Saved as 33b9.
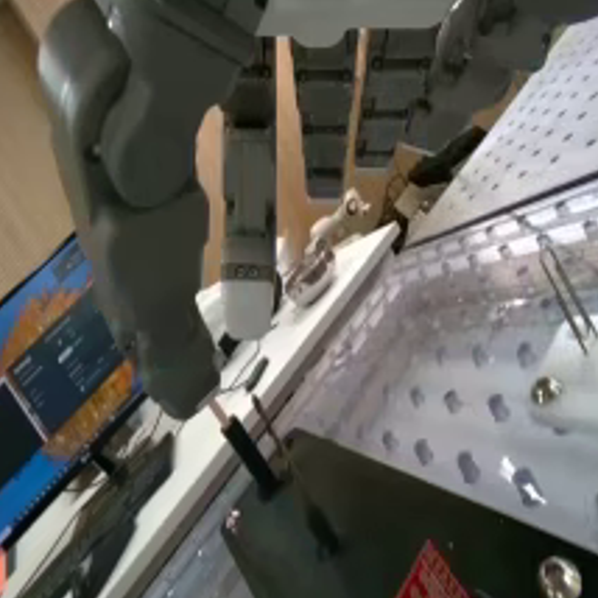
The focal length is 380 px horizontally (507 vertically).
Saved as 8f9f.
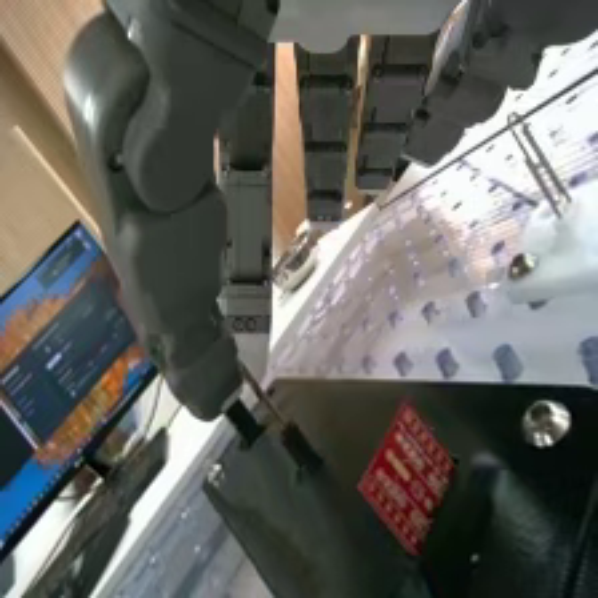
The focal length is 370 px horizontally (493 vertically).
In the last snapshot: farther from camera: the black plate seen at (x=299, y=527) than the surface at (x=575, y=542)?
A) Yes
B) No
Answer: A
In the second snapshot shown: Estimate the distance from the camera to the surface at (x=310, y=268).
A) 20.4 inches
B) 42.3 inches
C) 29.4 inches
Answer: C
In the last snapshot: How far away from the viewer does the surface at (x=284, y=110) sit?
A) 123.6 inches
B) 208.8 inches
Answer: A
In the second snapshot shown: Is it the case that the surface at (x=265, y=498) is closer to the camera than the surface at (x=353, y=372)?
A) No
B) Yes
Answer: B
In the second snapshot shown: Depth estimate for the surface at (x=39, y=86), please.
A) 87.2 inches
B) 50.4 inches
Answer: A
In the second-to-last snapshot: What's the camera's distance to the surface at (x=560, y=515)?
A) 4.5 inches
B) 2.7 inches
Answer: A
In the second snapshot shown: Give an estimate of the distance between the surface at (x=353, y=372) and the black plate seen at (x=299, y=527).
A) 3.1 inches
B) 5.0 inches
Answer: A
